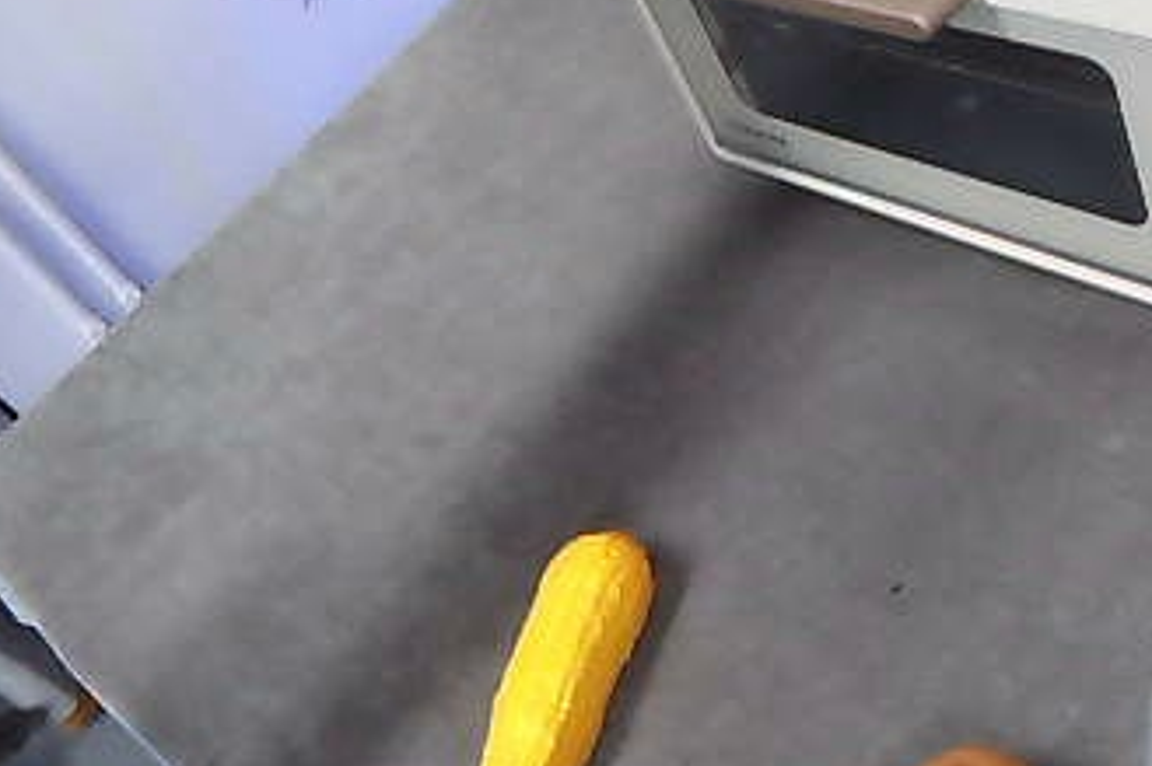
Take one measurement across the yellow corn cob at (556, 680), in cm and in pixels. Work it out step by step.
Physical size ≈ 4.3 cm
Edge pixels: (508, 662), (606, 700)
Size in the image = √((606 − 508)² + (700 − 662)²) = 105 px
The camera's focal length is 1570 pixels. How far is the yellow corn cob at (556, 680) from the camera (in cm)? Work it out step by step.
Distance from the camera = focal length × physical size / size in the image = 1570 × 4.3 / 105 = 64.3 cm
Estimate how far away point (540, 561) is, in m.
0.722
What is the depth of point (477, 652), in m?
0.707
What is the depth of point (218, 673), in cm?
76.4
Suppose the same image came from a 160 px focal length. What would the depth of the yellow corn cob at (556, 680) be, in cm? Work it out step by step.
Distance from the camera = focal length × physical size / size in the image = 160 × 4.3 / 105 = 6.6 cm
